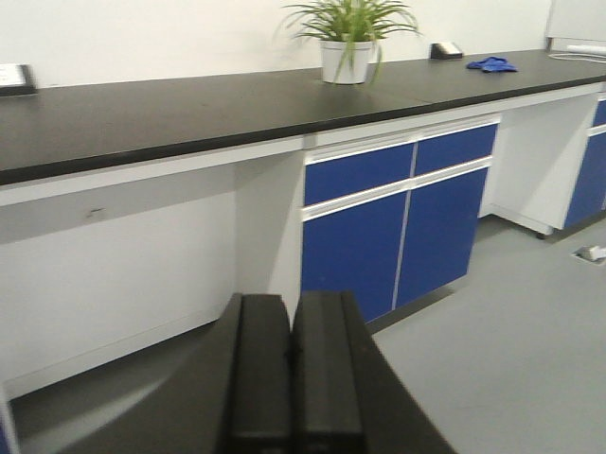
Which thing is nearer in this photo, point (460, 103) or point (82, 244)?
point (82, 244)

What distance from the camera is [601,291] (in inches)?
71.06

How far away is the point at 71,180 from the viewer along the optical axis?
2.569 ft

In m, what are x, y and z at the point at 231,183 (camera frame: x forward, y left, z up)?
(1.407, 0.186, 0.067)

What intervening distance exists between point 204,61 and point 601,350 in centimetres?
159.2

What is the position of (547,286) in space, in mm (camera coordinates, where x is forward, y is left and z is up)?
(1836, -995, -314)

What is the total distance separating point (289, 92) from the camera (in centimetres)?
137.7

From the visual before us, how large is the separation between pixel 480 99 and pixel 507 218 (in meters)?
1.182

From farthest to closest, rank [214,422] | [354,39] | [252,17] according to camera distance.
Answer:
[252,17]
[354,39]
[214,422]

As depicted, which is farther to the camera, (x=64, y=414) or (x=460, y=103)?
(x=460, y=103)

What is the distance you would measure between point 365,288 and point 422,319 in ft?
1.138

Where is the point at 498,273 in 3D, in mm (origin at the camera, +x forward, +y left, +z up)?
(1903, -833, -276)

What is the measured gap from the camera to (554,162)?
2112 mm

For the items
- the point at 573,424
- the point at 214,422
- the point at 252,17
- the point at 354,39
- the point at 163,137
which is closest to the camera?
the point at 214,422

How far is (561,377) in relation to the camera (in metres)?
1.355

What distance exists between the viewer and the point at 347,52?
145.3cm

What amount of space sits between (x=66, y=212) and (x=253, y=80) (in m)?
0.720

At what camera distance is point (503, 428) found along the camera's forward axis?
3.844ft

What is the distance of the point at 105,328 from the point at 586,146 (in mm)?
1992

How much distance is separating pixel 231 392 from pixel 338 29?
5.018 ft

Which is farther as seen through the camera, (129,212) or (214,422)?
(129,212)

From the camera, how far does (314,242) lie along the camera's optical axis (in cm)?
118.5

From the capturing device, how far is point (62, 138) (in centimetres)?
91.3
